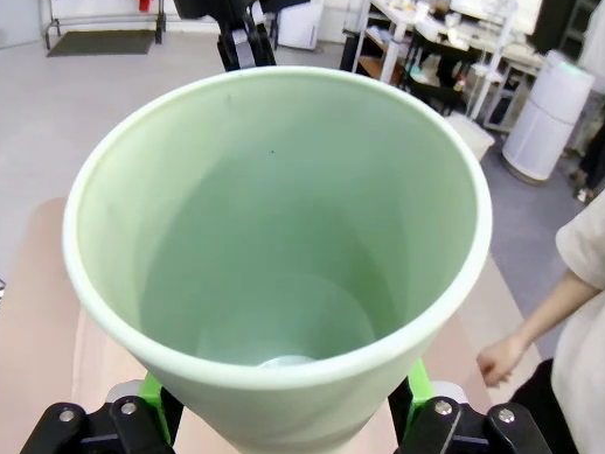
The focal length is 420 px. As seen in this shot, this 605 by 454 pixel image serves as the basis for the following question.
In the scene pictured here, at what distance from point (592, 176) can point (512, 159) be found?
74.8 centimetres

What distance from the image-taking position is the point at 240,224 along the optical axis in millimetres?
138

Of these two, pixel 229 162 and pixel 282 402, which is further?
pixel 229 162

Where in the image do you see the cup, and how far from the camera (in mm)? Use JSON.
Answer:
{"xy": [277, 239], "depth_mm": 145}

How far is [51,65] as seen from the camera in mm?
2670

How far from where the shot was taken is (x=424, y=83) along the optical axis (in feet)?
7.92

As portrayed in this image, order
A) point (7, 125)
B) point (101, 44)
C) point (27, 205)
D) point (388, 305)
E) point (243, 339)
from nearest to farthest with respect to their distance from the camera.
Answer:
point (388, 305), point (243, 339), point (27, 205), point (7, 125), point (101, 44)

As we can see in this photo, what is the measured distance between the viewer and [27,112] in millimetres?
2175

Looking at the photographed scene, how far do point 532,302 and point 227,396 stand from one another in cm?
209.2

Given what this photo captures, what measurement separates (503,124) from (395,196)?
3.42 meters

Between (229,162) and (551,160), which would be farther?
(551,160)

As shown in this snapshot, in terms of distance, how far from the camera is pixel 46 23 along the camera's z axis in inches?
114.14

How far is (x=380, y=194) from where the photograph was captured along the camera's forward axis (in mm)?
121

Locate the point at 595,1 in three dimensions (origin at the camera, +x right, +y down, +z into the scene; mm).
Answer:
(3440, -2592, 3570)

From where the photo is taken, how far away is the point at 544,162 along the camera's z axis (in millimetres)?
2503

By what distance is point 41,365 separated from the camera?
38.1 cm

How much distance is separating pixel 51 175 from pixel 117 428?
2.11m

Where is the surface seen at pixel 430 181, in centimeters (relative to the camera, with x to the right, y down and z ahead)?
(3.2, -1.1, 10.3)
